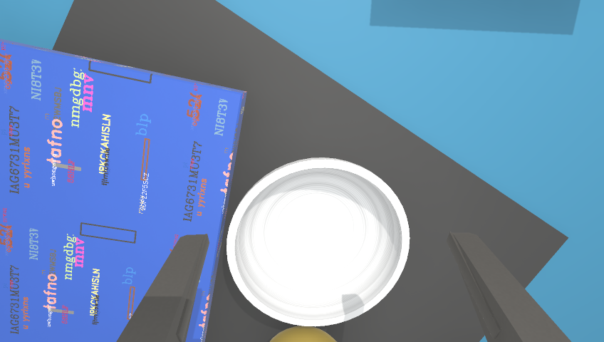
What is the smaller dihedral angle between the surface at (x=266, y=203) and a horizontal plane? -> 31 deg
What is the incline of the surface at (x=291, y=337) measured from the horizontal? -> 84 deg
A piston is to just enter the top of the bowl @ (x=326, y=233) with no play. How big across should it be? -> 0.089 m
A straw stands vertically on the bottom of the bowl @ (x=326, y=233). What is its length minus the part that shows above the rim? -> 0.023 m
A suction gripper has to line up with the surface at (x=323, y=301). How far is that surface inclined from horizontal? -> 52 deg
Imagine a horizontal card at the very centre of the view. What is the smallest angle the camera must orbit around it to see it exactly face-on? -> 16 deg
